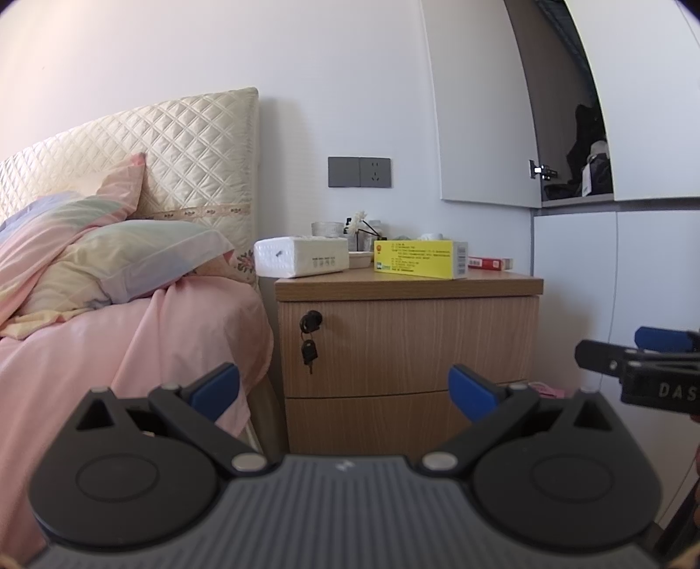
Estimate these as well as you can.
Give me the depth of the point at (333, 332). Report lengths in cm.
43.6 cm, roughly.
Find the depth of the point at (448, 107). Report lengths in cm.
It's about 80.7 cm away.
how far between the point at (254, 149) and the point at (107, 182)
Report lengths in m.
Estimated: 0.378 m.
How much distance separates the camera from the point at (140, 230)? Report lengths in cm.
It's 41.0 cm away.
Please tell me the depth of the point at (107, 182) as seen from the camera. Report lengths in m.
The depth is 0.565 m.
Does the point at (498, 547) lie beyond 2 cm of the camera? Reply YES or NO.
YES
